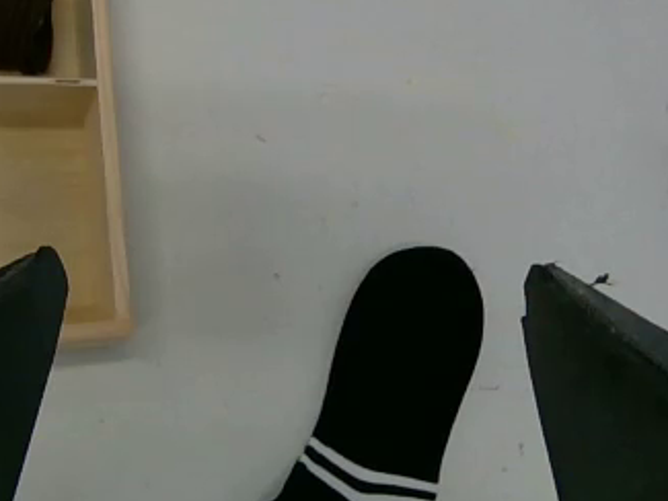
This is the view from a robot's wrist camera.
Distance from camera: which is greater, pixel (161, 175) or pixel (35, 370)? Reply in plain English. Answer: Of pixel (161, 175) and pixel (35, 370), the one sitting further away is pixel (161, 175).
Is pixel (155, 469) or is pixel (527, 56) the farther one from the camera? Reply in plain English. Answer: Of pixel (155, 469) and pixel (527, 56), the more remote from the camera is pixel (527, 56).
Work out how far pixel (595, 497) is from the camera's viewpoint. Reply in plain English. Answer: The range from the camera to pixel (595, 497) is 0.112 m.
Need the farther of pixel (570, 424) and pixel (477, 196) from the camera. Reply in plain English. Answer: Out of pixel (570, 424) and pixel (477, 196), the one further from the camera is pixel (477, 196).
